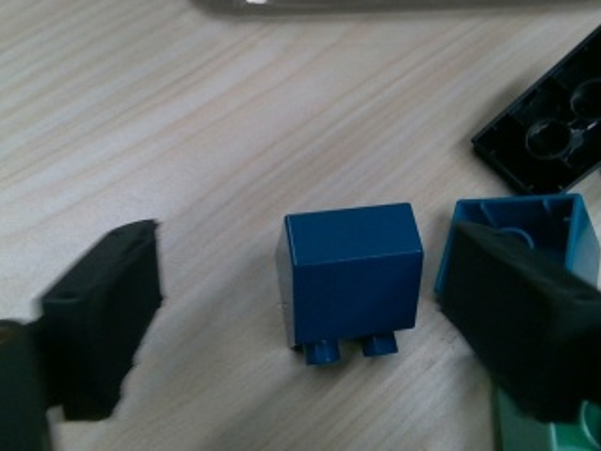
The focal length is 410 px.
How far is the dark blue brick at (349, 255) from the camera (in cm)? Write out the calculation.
Actual size ≈ 3.4 cm
Endpoints: (345, 208), (358, 339)
Apparent size = √((358 - 345)² + (339 - 208)²) = 132 px
Depth = focal length × actual size / apparent size = 410 × 3.4 / 132 = 10.6 cm
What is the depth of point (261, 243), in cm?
12.8
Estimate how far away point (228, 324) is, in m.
0.119
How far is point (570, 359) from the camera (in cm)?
6.2
